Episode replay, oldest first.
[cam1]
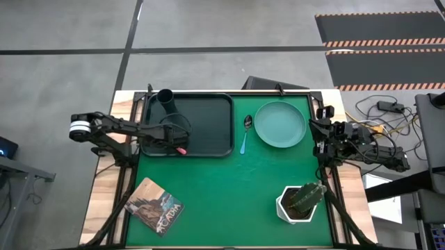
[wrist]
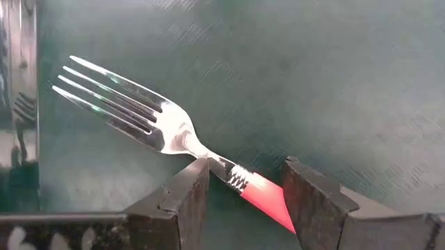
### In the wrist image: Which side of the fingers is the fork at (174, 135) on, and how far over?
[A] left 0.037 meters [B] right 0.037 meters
[A] left 0.037 meters

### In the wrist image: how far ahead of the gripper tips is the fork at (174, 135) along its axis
0.015 meters

